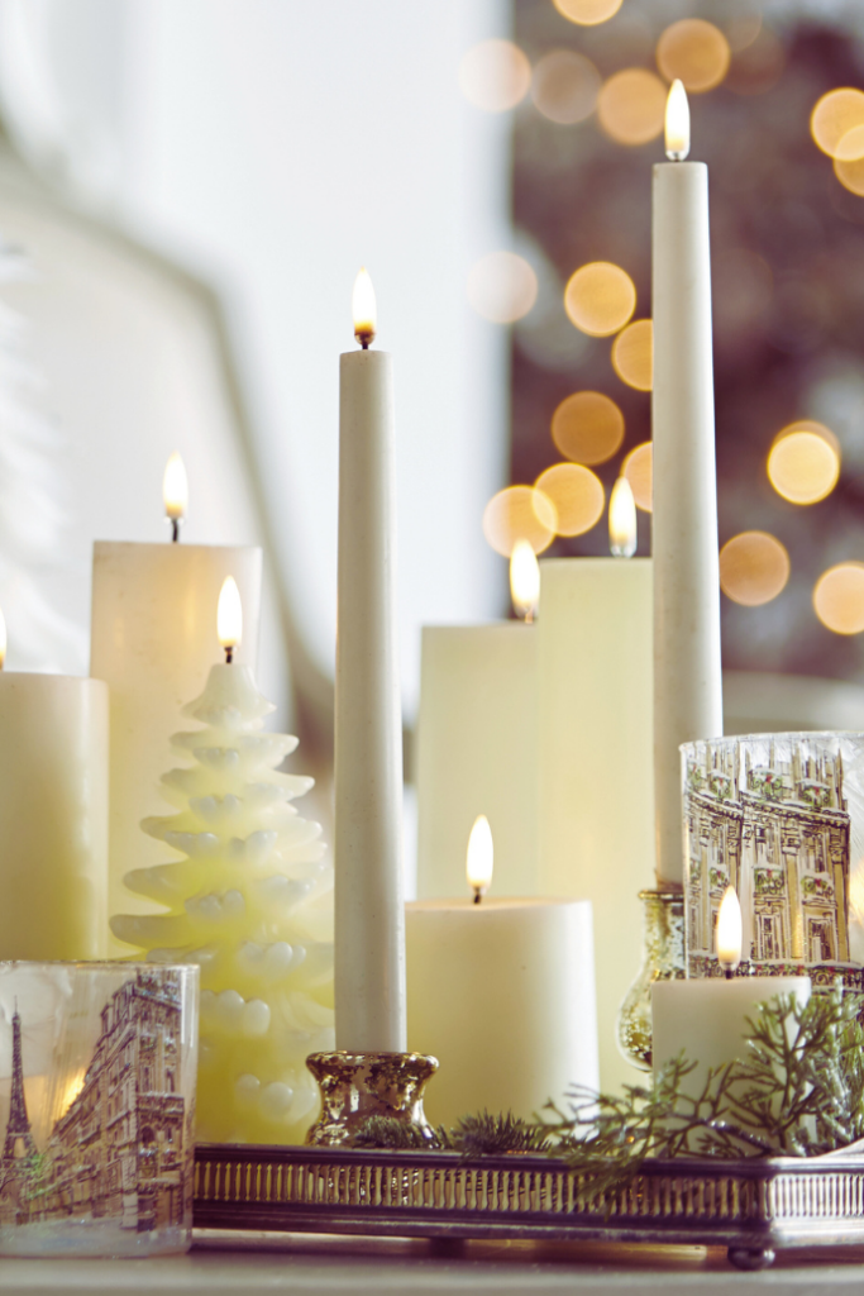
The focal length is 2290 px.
Report the longest visible dimension of the lit candle near (x=685, y=484). A rough figure will do.
=> 28 centimeters
Would the lit candle near (x=685, y=484) make it through a 4 centimeters-wide passage?
=> yep
Would the christmas tree shaped candle near (x=244, y=909) make it through a 4 centimeters-wide passage?
=> nope
the small flame on pillar candle near (x=480, y=858), width
A rough figure will do.
=> 1 centimeter
Need the christmas tree shaped candle near (x=244, y=909)'s length. A rough figure will do.
=> 19 centimeters
Okay, and how long is the gold candlestick holder near (x=368, y=1092)? A rough figure will do.
=> 4 centimeters
please estimate depth for the lit candle near (x=685, y=484)
A rough figure will do.
=> 82 centimeters
Give me the longest visible dimension of the small flame on pillar candle near (x=480, y=858). A rough figure will do.
=> 3 centimeters
